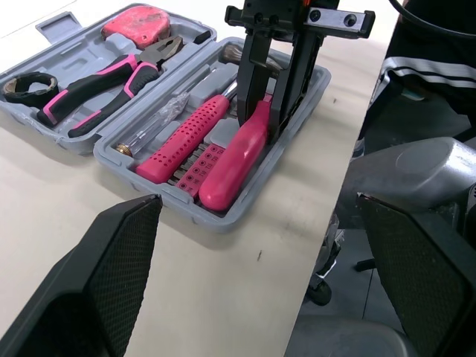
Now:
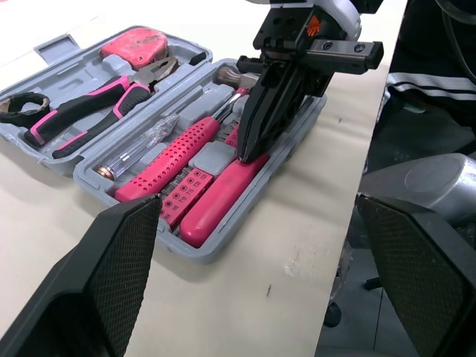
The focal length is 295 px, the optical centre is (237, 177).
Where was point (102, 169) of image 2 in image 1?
[121, 147]
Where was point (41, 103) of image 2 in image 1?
[48, 83]
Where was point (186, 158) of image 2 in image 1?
[201, 134]
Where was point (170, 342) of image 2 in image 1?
[203, 304]
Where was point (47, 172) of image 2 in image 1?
[63, 151]
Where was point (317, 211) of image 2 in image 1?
[329, 182]
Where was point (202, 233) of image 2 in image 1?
[225, 204]
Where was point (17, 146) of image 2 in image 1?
[32, 125]
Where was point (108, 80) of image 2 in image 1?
[115, 59]
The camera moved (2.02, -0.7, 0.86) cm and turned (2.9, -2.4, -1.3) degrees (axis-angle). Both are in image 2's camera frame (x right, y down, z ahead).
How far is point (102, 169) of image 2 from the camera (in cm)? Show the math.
Match in image 1: (121, 147)
Lens distortion: small
Corrected for the turn = (121, 147) rotated by (-2.9, 2.4, 1.3) degrees = (136, 160)
Parallax in x = 136 - 102 = 34 px
Pixels from centre = 136 - 237 = -101 px
Depth = (focal length * move right - pixels from centre * move ahead) / parallax = (295 * 2.02 - (-101) * 0.86) / 34 = (595.9 - (-86.86)) / 34 = 682.76 / 34 = 20.1 cm
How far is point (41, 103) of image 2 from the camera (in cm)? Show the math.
Match in image 1: (48, 83)
Lens distortion: small
Corrected for the turn = (48, 83) rotated by (-2.9, 2.4, 1.3) degrees = (69, 97)
Parallax in x = 69 - 41 = 28 px
Pixels from centre = 69 - 237 = -168 px
Depth = (focal length * move right - pixels from centre * move ahead) / parallax = (295 * 2.02 - (-168) * 0.86) / 28 = (595.9 - (-144.48)) / 28 = 740.38 / 28 = 26.4 cm
